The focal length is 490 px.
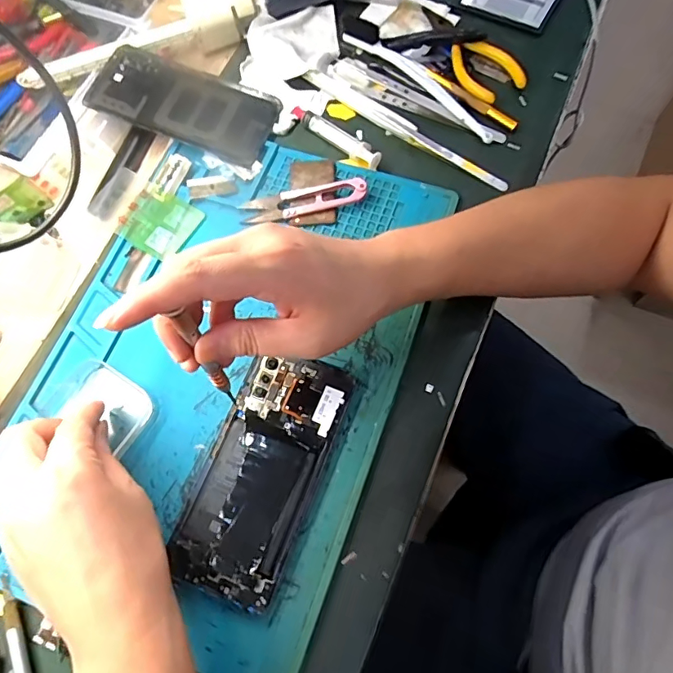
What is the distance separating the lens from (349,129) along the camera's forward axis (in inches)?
16.68

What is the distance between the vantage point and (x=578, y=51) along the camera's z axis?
431 millimetres

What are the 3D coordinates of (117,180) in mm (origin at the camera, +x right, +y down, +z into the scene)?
(-183, -131, 406)

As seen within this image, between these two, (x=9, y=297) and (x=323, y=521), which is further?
(x=9, y=297)

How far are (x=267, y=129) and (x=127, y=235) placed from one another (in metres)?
0.151

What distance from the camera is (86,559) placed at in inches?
9.34

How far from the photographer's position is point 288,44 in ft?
1.479

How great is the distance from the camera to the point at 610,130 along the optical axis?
1.420 metres

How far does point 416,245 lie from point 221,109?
0.247 m

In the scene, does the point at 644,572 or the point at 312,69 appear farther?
the point at 312,69

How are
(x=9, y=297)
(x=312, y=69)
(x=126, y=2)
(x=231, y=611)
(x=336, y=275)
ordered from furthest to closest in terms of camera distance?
(x=126, y=2)
(x=312, y=69)
(x=9, y=297)
(x=231, y=611)
(x=336, y=275)

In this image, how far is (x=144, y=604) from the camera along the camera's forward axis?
238 mm

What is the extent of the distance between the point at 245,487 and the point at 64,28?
474 mm

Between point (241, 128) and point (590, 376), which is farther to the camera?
point (590, 376)

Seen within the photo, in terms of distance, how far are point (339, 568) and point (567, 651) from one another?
209 mm

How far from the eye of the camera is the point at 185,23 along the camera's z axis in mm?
435

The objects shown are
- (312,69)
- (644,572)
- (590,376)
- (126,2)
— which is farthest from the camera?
(590,376)

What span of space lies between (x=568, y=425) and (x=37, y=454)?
50.9cm

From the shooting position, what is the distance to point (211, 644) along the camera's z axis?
0.968ft

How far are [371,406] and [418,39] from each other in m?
0.335

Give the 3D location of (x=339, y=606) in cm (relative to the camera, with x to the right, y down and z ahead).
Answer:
(0.2, 16.7, 30.0)

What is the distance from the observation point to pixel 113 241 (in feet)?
1.282

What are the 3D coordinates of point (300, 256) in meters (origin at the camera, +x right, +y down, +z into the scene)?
(-0.018, -0.039, 0.240)
